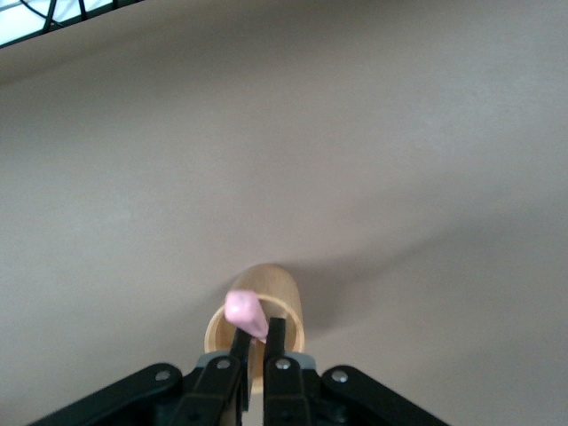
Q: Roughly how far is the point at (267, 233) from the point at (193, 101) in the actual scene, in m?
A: 0.173m
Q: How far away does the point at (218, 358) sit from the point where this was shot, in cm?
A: 12.0cm
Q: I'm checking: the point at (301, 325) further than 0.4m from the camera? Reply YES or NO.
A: NO
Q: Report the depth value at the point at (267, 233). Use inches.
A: 15.7in
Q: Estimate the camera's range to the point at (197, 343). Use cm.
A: 40.7cm
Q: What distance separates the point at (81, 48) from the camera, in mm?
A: 385mm
